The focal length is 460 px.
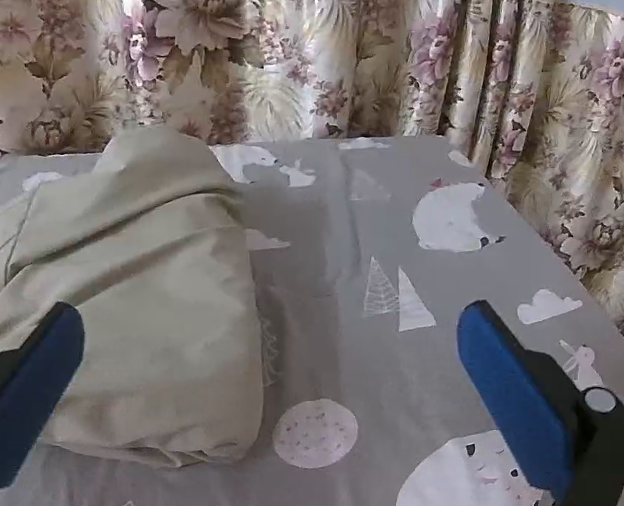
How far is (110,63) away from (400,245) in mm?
507

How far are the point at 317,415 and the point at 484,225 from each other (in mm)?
311

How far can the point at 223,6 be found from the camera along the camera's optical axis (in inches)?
23.20

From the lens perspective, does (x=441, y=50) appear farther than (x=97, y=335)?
Yes

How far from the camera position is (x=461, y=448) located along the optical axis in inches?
11.45

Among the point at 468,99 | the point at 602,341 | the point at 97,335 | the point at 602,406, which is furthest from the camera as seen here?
the point at 468,99

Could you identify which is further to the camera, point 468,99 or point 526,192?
point 526,192

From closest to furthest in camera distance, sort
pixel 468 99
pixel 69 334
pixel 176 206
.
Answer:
pixel 69 334 < pixel 176 206 < pixel 468 99

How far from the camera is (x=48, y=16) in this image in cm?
51.1

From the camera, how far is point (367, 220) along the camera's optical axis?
50.3cm

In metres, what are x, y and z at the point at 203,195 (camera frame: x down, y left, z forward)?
(-0.044, 0.083, 0.341)

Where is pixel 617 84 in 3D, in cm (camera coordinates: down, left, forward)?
(-26.2, -54.8, 62.7)

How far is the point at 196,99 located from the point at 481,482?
62.0 centimetres

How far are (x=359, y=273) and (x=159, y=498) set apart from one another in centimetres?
27.1

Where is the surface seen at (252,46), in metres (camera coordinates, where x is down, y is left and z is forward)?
(-0.313, 0.088, 0.639)

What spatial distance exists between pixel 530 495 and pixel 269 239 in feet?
1.131

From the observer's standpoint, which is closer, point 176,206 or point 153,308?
point 153,308

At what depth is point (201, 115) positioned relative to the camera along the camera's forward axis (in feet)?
2.205

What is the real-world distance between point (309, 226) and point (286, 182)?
91 millimetres

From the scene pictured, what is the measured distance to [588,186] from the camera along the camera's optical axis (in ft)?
2.435

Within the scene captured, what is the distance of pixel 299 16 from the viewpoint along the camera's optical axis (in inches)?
22.63

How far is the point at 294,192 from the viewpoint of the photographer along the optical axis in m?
0.539

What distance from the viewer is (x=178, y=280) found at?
0.967ft
